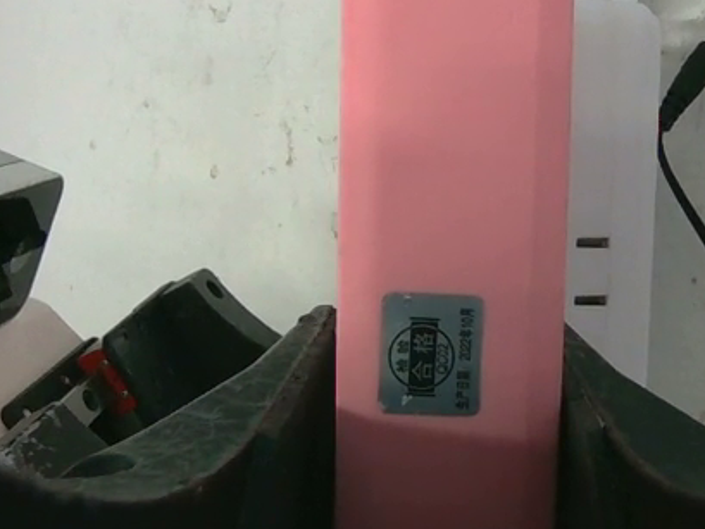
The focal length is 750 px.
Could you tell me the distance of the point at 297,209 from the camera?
1.092 ft

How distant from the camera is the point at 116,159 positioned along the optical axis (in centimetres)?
45.6

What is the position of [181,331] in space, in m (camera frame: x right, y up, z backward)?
(-0.052, -0.021, -0.244)

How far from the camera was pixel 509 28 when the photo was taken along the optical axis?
0.09m

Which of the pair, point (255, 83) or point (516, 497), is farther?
point (255, 83)

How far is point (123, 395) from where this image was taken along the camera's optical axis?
22.6 centimetres

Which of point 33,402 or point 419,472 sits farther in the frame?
point 33,402

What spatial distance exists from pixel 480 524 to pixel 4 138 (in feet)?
1.89

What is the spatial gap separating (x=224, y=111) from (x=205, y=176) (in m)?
0.04

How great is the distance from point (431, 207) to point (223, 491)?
0.151ft

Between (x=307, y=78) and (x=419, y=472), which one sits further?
(x=307, y=78)

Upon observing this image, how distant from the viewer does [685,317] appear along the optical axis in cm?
20.4

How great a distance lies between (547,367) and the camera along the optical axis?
9.7cm

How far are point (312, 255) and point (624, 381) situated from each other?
23.5 cm

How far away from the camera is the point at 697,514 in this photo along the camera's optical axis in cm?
4.5

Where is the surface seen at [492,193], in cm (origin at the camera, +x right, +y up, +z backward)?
(1.8, 0.9, -9.6)

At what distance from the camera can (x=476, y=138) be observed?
95mm

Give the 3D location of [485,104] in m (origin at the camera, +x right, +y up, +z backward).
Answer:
(0.017, 0.021, -0.095)

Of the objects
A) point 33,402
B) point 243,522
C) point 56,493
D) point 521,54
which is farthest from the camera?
point 33,402

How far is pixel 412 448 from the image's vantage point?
0.10 m

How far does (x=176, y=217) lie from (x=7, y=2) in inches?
10.98

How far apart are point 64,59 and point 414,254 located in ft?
1.52

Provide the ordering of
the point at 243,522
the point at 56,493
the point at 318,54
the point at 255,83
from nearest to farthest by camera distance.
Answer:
the point at 56,493 → the point at 243,522 → the point at 318,54 → the point at 255,83
